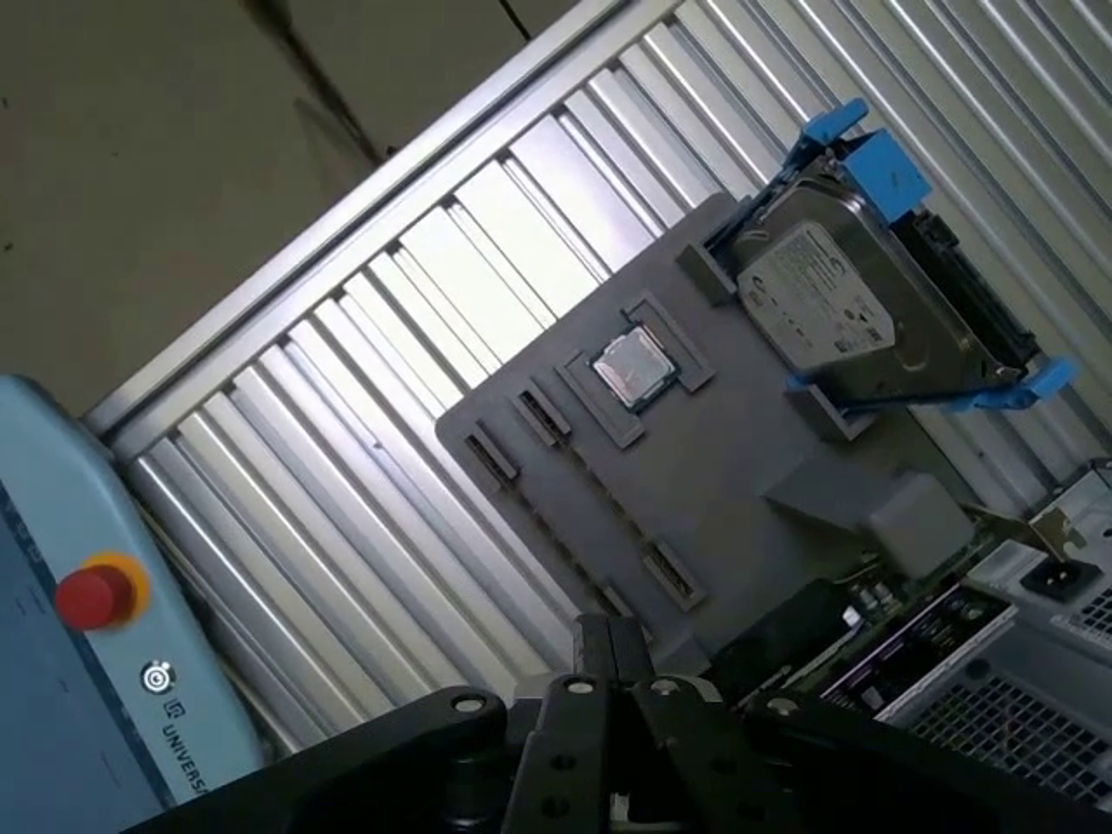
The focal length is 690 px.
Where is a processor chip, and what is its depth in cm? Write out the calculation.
Pixel: (635, 365)
Opposite edges: (613, 340), (657, 394)
Span in pixels = sqrt((657 - 613)**2 + (394 - 340)**2) = 70 px
Physical span ~ 3.6 cm
Depth = focal length * physical span / span in pixels = 690 * 3.6 / 70 = 35.5 cm
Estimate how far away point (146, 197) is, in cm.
111.9
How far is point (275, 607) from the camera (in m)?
0.378
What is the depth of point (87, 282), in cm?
112.8
